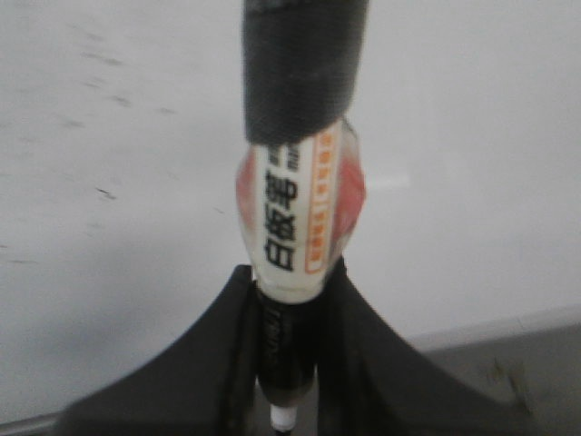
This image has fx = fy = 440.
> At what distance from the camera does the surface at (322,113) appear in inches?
2.9
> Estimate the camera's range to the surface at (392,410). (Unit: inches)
2.4
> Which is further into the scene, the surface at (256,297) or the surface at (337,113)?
surface at (256,297)
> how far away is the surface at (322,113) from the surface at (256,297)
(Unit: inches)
2.0
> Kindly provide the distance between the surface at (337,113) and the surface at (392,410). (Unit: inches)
1.8
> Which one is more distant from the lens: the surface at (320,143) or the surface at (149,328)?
surface at (149,328)
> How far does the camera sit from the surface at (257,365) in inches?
4.1
